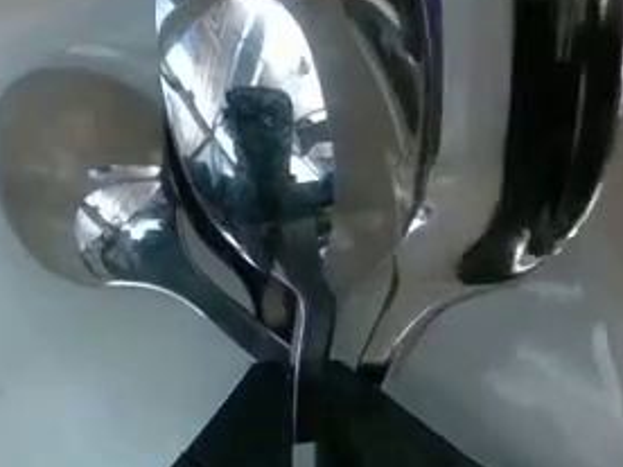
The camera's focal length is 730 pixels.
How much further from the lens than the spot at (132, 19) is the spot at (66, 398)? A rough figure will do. About 22 mm
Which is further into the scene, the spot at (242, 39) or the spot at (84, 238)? The spot at (84, 238)
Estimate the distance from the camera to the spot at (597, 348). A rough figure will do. About 132 mm
